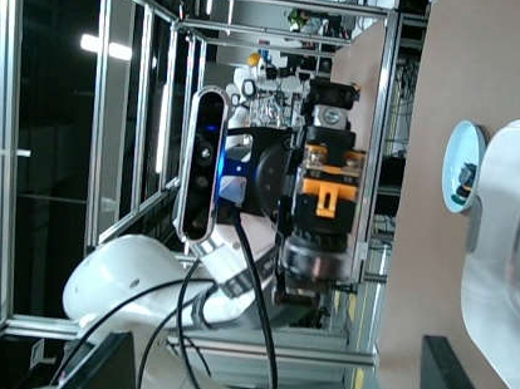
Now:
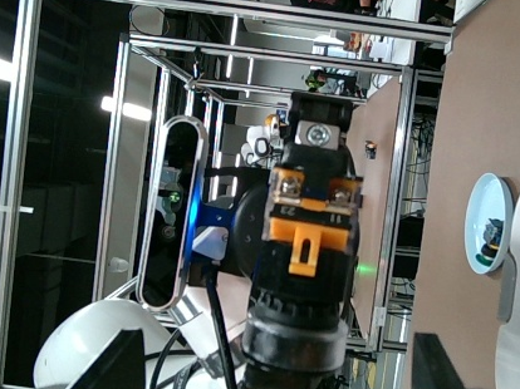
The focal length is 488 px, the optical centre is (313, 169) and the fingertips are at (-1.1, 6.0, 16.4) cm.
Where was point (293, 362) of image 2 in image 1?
[317, 273]
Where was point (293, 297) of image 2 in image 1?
[318, 231]
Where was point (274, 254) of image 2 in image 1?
[305, 202]
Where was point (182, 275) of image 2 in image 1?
[213, 215]
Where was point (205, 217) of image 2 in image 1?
[226, 168]
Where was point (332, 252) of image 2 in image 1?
[345, 202]
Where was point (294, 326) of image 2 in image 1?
[318, 250]
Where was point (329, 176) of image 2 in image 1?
[343, 150]
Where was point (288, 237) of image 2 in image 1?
[315, 191]
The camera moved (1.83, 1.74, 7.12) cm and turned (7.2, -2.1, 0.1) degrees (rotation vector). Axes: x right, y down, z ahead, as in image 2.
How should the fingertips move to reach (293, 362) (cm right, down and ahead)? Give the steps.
Same point in image 1: (317, 273)
Lens distortion: small
With the camera's turn undone = (317, 273) rotated by (-7.2, 2.1, -0.1) degrees = (336, 339)
Disparity in x = 336 − 293 = 43 px
Pixels from centre = 336 − 313 = 23 px
Depth = (focal length × move right − pixels from centre × move ahead) ÷ disparity = (488 × 1.83 − 23 × 7.12) ÷ 43 = (893.04 − 163.76) ÷ 43 = 729.28 ÷ 43 = 17.0 cm
Right of the camera = (x − centre x) × depth ÷ focal length = (293 − 313) × 17.0 ÷ 488 = -0.7 cm
Down from the camera = (y − centre y) × depth ÷ focal length = (362 − 169) × 17.0 ÷ 488 = 6.7 cm
From the fingertips = (right, down, depth) − fingertips = (-0.7, 6.7, 17.0) − (-1.1, 6.0, 16.4) = (0.4, 0.7, 0.6) cm
If I closed now, would that point be between the fingertips? maybe
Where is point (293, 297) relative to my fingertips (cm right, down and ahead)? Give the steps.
Same point in image 1: (318, 231)
Lens distortion: small
With the camera's turn undone = (318, 231) rotated by (-7.2, 2.1, -0.1) degrees = (336, 295)
Disparity in x = 336 − 293 = 43 px
Pixels from centre = 336 − 313 = 23 px
Depth = (focal length × move right − pixels from centre × move ahead) ÷ disparity = (488 × 1.83 − 23 × 7.12) ÷ 43 = (893.04 − 163.76) ÷ 43 = 729.28 ÷ 43 = 17.0 cm
Right of the camera = (x − centre x) × depth ÷ focal length = (293 − 313) × 17.0 ÷ 488 = -0.7 cm
Down from the camera = (y − centre y) × depth ÷ focal length = (297 − 169) × 17.0 ÷ 488 = 4.5 cm
From the fingertips = (right, down, depth) − fingertips = (-0.7, 4.5, 17.0) − (-1.1, 6.0, 16.4) = (0.4, -1.5, 0.6) cm
If I closed now, would that point be between the fingertips? maybe
